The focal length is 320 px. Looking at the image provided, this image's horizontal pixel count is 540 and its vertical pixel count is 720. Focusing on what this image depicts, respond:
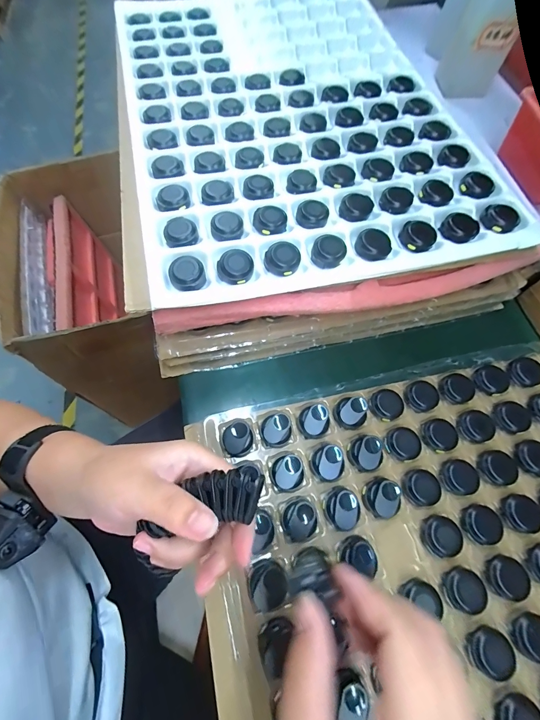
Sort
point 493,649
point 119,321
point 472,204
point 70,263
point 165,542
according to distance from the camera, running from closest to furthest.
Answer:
point 165,542, point 493,649, point 472,204, point 119,321, point 70,263

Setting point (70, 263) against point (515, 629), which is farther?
point (70, 263)

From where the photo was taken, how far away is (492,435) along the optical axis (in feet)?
1.03

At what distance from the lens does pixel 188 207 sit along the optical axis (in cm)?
28.8

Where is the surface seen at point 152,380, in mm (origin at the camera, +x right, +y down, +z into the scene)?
(-260, 43, 682)

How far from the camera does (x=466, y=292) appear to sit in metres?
0.34

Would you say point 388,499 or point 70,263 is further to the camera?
point 70,263

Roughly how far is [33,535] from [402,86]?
580 mm

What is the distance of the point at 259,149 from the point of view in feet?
1.07

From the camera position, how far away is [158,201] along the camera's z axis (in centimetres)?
28.5

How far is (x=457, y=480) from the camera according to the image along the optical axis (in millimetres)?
296

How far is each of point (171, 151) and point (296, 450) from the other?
1.037ft

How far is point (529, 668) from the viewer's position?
0.25m

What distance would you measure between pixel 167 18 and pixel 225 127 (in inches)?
9.51

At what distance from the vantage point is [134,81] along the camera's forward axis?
346 millimetres

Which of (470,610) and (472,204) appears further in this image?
(472,204)

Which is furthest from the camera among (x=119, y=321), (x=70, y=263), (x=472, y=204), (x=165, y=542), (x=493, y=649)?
(x=70, y=263)

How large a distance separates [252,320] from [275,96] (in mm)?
271

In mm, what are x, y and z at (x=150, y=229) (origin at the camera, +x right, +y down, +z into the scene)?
(-104, -112, 264)

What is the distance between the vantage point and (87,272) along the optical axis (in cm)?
65.0

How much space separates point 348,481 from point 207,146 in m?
0.35

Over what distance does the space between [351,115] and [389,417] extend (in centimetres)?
33.0

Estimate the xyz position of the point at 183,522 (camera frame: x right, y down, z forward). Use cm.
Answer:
(-4.6, 8.4, 16.6)
